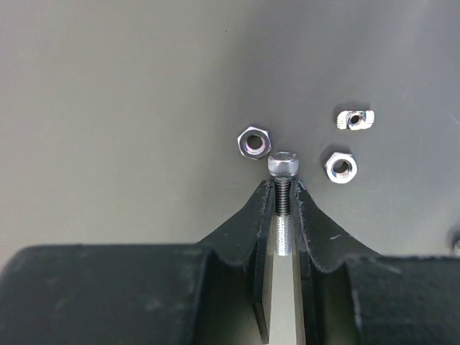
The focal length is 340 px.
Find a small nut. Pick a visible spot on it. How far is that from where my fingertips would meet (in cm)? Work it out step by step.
Where the fingertips would meet: pixel (282, 188), depth ≈ 14.9 cm
Small nut: pixel (253, 142), depth ≈ 14.6 cm
Ahead = object depth - fingertip depth = 14.6 - 14.9 = -0.3 cm
Right of the fingertips ≈ -1.2 cm
Down from the fingertips ≈ -2.0 cm
Straight-line distance = √(ahead² + right² + down²) = √((-0.3)² + (-1.2)² + (-2.0)²) = 2.4 cm
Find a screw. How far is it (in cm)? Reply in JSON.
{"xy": [282, 162], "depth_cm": 13.9}
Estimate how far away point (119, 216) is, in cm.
15.5
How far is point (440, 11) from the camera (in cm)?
13.3
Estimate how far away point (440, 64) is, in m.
0.138
